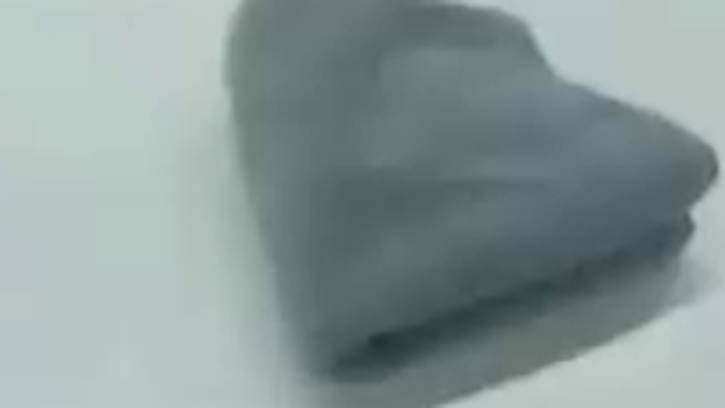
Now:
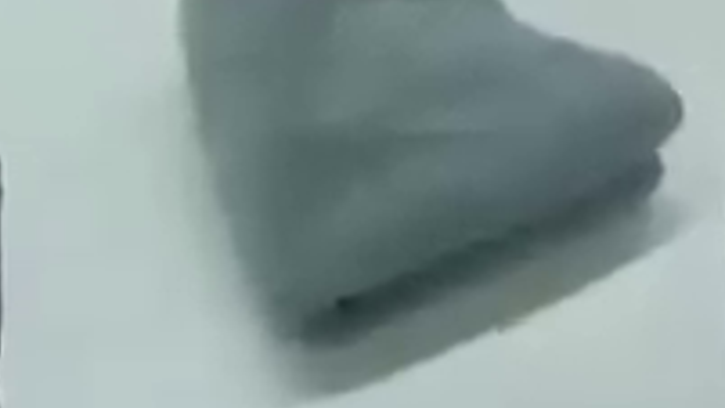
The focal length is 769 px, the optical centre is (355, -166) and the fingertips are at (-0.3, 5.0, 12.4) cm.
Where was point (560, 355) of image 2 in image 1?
[589, 401]
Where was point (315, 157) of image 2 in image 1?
[358, 198]
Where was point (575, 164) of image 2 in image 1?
[611, 217]
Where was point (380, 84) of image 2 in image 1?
[424, 131]
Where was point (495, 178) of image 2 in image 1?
[534, 226]
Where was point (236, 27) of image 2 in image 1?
[283, 68]
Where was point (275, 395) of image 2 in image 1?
out of view
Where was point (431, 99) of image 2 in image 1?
[473, 147]
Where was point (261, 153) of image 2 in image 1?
[304, 193]
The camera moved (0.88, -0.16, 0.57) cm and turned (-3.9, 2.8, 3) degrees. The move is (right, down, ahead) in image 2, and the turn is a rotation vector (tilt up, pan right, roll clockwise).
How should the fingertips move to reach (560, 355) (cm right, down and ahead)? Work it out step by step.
In image 1: (589, 401)
Lens distortion: too large to triangulate
Estimated depth ≈ 20.1 cm
Right of the camera ≈ 6.7 cm
Down from the camera ≈ 16.9 cm
From the fingertips = (right, down, depth) - fingertips = (6.7, 16.9, 20.1) - (-0.3, 5.0, 12.4) = (7.0, 11.9, 7.7) cm
Between the fingers? no
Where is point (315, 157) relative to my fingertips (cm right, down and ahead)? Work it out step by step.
In image 1: (358, 198)
Lens distortion: too large to triangulate
Estimated depth ≈ 24.3 cm
Right of the camera ≈ -1.3 cm
Down from the camera ≈ 10.9 cm
From the fingertips = (right, down, depth) - fingertips = (-1.3, 10.9, 24.3) - (-0.3, 5.0, 12.4) = (-1.0, 5.9, 11.9) cm
Between the fingers? no
